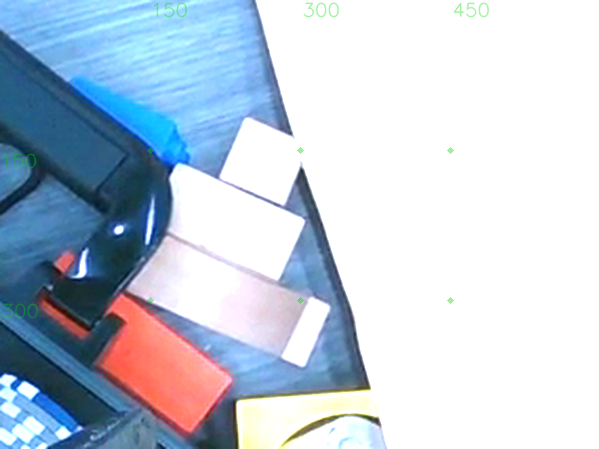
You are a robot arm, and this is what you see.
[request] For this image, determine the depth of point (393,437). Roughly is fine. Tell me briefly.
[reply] Looking through the camera, point (393,437) is about 32 centimeters away.
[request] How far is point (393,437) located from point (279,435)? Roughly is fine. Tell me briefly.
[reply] As the crow flies, point (393,437) to point (279,435) is 4 centimeters.
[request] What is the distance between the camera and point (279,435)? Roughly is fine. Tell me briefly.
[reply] Looking through the camera, point (279,435) is about 32 centimeters away.
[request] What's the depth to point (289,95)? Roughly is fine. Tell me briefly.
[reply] The distance from the camera to point (289,95) is 35 centimeters.
